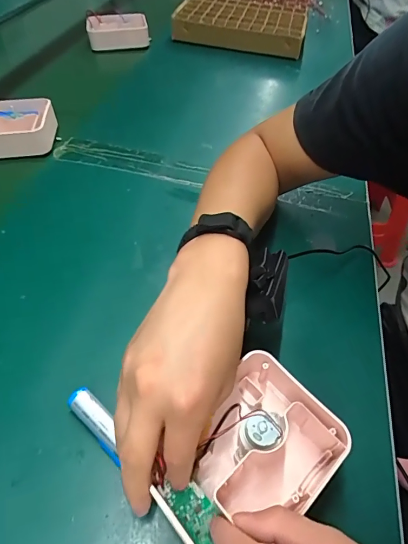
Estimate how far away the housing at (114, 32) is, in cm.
86.2
